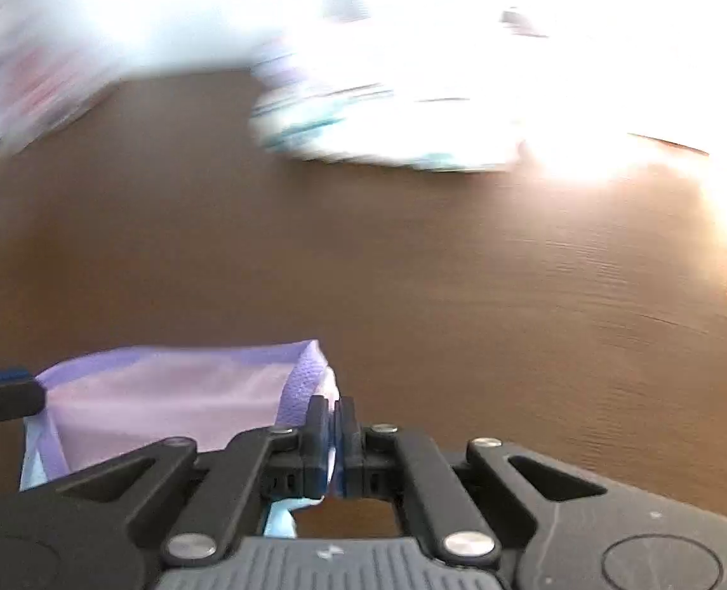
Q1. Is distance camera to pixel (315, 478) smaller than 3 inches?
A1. no

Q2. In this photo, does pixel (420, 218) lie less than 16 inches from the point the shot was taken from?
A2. yes

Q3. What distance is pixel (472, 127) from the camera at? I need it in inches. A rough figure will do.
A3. 12 inches

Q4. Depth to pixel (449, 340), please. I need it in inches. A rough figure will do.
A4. 9 inches

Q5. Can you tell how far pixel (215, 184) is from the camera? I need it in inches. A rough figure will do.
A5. 14 inches

